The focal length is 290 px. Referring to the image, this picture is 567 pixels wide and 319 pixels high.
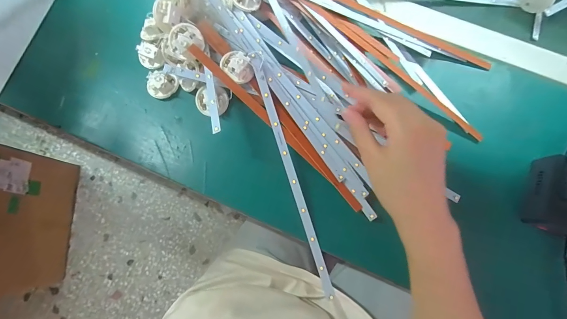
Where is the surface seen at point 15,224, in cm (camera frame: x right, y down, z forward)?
(-79.3, 19.3, 85.8)

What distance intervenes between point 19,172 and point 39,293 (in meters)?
0.441

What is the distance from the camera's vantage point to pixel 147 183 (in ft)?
3.542

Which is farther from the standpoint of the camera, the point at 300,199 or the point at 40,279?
the point at 40,279

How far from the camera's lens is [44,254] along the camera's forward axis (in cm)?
97.1

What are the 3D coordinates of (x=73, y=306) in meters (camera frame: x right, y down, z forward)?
(-0.710, 0.497, 0.978)

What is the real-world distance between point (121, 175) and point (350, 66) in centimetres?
102.9

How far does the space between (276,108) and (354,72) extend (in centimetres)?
10.9

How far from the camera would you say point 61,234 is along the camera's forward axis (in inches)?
39.58

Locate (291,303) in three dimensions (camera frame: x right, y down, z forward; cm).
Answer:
(1.2, 19.9, 39.9)

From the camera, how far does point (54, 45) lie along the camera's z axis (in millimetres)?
391

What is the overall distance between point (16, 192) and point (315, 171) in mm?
959

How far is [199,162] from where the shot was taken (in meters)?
0.342

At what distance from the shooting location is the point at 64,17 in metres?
0.397

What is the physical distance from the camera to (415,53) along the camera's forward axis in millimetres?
363

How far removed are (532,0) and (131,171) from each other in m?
1.176

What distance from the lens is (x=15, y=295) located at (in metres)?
0.945

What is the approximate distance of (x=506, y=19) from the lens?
0.385m

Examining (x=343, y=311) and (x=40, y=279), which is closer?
(x=343, y=311)

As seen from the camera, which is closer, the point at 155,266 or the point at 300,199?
the point at 300,199

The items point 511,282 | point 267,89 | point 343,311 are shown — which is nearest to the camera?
point 267,89

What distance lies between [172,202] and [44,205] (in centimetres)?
38.0

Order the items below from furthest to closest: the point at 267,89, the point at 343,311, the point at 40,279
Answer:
the point at 40,279 > the point at 343,311 > the point at 267,89
